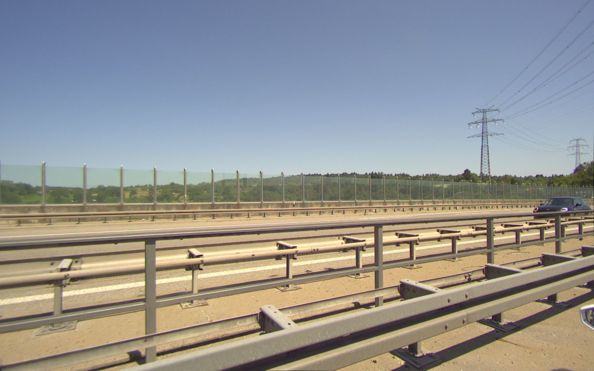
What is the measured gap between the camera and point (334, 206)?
27.4 m

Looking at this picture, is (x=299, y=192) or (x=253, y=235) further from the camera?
(x=299, y=192)

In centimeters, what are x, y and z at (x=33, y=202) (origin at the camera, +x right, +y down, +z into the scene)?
(-1555, 85, 1782)

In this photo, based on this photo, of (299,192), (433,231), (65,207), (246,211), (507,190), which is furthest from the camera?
(507,190)

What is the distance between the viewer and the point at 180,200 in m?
21.9

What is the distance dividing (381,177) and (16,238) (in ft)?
94.6

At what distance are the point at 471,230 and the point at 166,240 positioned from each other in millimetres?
8935

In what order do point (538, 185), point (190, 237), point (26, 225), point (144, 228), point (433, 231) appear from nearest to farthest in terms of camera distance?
point (433, 231) < point (190, 237) < point (144, 228) < point (26, 225) < point (538, 185)

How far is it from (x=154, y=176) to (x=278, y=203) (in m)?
9.76

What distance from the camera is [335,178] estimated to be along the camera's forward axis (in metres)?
29.2

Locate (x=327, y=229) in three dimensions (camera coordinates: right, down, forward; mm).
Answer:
(1242, 1765, 13485)

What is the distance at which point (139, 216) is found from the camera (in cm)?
2049

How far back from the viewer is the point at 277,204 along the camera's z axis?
84.4 ft

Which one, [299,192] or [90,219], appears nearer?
[90,219]

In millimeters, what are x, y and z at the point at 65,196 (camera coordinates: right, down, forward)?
(-14352, 511, 18671)

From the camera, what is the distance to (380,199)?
105 feet

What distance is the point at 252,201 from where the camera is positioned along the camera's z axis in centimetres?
2463

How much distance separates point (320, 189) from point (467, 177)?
23.9 meters

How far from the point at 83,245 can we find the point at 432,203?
33133mm

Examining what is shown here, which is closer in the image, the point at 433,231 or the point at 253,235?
the point at 433,231

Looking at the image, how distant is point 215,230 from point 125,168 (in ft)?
36.2

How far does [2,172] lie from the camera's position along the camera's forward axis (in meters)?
17.2

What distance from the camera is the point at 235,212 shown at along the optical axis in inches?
940
